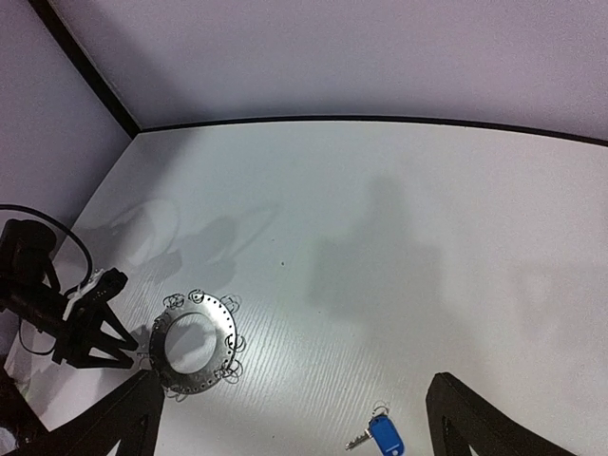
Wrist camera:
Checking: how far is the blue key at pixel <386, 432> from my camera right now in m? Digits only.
0.268
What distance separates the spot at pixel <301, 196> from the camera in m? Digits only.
0.483
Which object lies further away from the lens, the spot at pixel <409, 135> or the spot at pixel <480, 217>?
spot at pixel <409, 135>
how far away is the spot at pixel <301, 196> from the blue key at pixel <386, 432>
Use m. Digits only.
0.338
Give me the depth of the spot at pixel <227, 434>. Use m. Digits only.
0.314
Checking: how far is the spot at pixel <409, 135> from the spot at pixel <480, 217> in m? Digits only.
0.187
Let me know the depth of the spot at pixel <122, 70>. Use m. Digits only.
0.672
